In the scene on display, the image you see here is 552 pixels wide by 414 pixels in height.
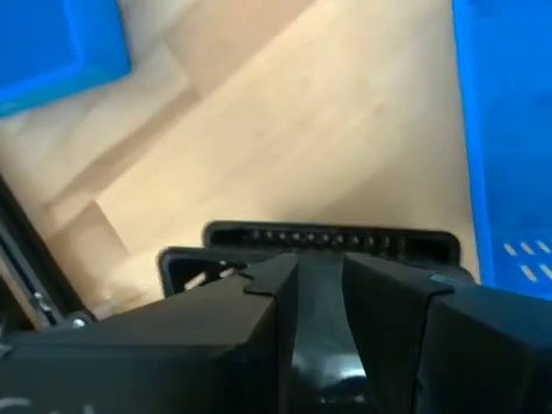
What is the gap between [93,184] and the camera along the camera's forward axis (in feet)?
0.85

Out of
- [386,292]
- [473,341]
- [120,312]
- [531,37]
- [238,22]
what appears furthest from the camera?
[120,312]

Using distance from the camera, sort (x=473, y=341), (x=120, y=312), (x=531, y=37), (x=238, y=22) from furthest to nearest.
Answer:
1. (x=120, y=312)
2. (x=238, y=22)
3. (x=531, y=37)
4. (x=473, y=341)

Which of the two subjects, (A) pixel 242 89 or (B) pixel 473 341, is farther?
(A) pixel 242 89

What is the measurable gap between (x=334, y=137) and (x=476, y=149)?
8.2 cm

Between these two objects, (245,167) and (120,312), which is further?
(120,312)

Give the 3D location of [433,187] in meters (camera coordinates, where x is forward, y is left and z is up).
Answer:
(0.196, -0.083, 0.010)

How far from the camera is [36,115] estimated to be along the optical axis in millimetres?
266

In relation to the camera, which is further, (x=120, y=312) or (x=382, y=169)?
(x=120, y=312)

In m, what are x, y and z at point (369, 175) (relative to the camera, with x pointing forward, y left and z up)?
(0.205, -0.051, 0.017)

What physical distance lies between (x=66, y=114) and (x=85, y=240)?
3.48 inches

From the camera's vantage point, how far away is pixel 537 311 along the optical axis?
0.05 meters

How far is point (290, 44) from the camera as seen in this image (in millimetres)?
208

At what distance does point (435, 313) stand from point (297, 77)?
0.17m

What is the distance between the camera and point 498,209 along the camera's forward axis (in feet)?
0.62

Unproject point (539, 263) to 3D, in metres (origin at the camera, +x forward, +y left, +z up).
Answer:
(0.160, -0.115, -0.025)

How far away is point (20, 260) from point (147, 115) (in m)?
0.14

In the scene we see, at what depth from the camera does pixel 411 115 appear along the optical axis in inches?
7.65

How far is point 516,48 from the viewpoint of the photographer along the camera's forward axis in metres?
0.18

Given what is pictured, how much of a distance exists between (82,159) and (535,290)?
269 millimetres

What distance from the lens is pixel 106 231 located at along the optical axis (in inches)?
10.30

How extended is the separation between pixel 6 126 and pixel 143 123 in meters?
0.12

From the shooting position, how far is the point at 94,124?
25.3 cm
